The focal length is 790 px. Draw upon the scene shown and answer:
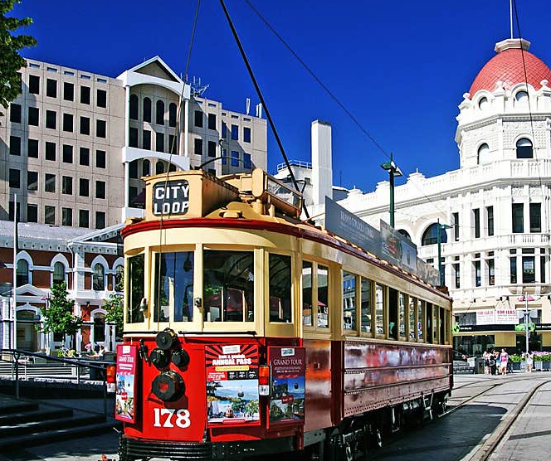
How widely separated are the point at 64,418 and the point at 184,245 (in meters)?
7.30

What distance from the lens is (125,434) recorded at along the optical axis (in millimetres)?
8623

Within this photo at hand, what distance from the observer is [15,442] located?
1198cm

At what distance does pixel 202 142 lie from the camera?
71.5 metres

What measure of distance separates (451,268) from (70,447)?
161ft

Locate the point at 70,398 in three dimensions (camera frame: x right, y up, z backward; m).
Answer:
(-5.41, -4.43, -20.71)

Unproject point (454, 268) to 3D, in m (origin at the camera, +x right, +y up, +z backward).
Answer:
(13.37, -2.83, -58.72)

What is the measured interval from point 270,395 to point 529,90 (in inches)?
2047

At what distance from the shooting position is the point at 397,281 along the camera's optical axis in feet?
43.6

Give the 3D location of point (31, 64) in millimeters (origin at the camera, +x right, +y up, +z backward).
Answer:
(-19468, 13291, -63512)

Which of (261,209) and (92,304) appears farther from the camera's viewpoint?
(92,304)

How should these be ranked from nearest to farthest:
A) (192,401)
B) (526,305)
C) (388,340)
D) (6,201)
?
1. (192,401)
2. (388,340)
3. (526,305)
4. (6,201)

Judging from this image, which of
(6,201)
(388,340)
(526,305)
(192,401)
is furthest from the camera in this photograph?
(6,201)

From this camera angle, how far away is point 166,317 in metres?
8.66

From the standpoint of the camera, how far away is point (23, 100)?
207ft

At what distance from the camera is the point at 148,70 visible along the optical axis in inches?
2698

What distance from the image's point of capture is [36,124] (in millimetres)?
63991

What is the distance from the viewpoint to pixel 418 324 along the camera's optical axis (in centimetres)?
1510

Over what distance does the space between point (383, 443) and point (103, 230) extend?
1739 inches

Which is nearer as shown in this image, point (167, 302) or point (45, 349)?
point (167, 302)

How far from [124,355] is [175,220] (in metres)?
1.61

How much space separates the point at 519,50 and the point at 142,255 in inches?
2122

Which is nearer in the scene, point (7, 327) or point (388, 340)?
point (388, 340)
